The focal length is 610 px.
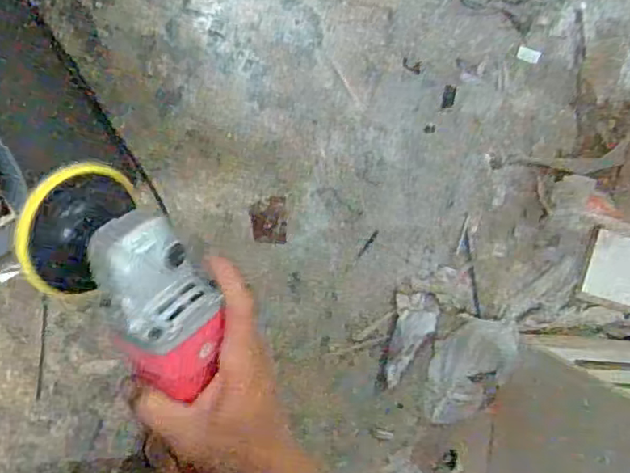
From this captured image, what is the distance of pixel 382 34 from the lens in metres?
1.042

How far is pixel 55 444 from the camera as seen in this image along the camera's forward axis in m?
1.015

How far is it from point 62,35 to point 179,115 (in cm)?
22.2

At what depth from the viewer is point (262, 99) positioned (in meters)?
1.013

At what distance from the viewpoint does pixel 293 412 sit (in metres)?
1.077

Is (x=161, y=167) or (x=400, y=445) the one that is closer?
(x=161, y=167)

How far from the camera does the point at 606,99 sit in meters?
1.116

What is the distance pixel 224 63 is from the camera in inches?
38.98

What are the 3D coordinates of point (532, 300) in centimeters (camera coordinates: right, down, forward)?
(37.9, 11.1, 110.5)

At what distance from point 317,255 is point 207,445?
27.12 inches

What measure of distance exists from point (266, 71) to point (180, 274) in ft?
2.258

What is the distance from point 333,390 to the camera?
109.0 centimetres

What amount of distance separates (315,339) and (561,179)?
0.512 m

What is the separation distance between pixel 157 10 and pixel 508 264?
2.420ft

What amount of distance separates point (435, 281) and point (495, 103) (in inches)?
12.85

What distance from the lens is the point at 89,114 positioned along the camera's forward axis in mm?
964

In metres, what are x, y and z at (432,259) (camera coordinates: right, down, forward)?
(0.205, 0.041, 1.099)

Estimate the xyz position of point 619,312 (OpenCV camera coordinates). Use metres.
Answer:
(0.541, 0.134, 1.137)

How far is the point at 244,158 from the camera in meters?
1.027

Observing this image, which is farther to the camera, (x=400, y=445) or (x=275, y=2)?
(x=400, y=445)

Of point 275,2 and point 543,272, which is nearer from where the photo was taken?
point 275,2
